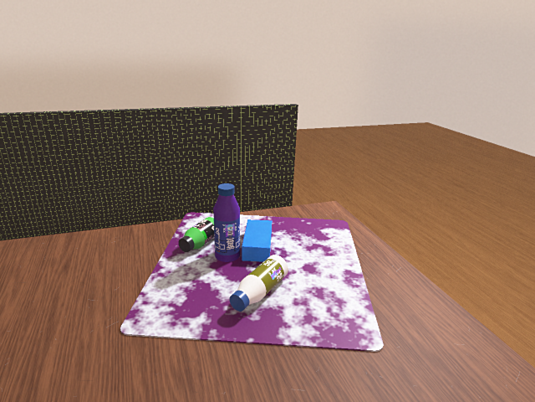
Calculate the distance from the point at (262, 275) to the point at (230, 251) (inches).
4.8 inches
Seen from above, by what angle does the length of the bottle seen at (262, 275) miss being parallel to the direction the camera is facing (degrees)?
32 deg
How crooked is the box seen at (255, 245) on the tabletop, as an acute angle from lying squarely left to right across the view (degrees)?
87 deg
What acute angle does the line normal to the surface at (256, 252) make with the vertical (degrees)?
90 deg
